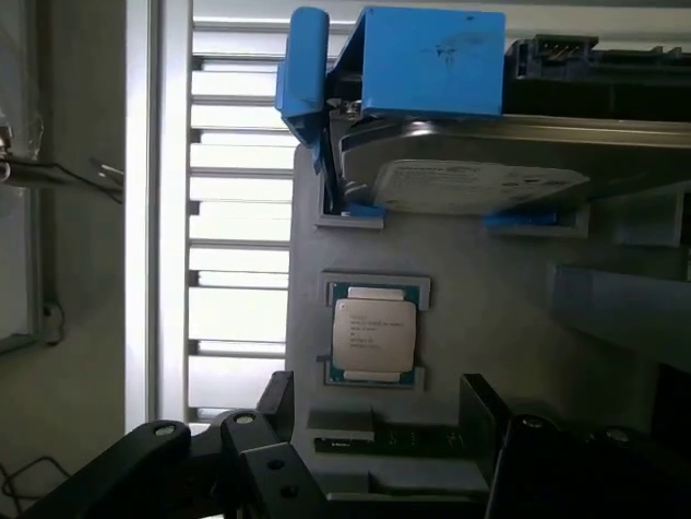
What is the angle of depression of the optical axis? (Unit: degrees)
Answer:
around 87 deg
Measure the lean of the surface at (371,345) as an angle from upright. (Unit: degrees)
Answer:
around 89 deg
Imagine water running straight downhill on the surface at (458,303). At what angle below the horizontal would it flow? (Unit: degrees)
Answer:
around 1 deg
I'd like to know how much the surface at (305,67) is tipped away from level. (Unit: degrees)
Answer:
around 7 deg
